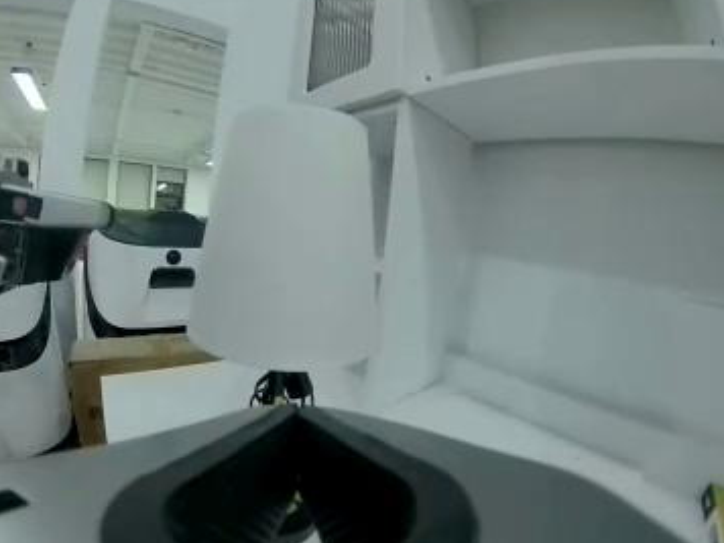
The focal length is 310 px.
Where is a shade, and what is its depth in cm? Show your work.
Pixel: (283, 232)
Opposite edges: (276, 369), (313, 107)
Span in the image = √((313 - 276)² + (369 - 107)²) = 265 px
Real span ≈ 17.4 cm
Distance = focal length · real span / span in the image = 310 · 17.4 / 265 = 20.4 cm
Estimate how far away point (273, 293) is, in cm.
19.2
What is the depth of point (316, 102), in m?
0.555
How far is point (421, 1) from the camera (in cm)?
40.7
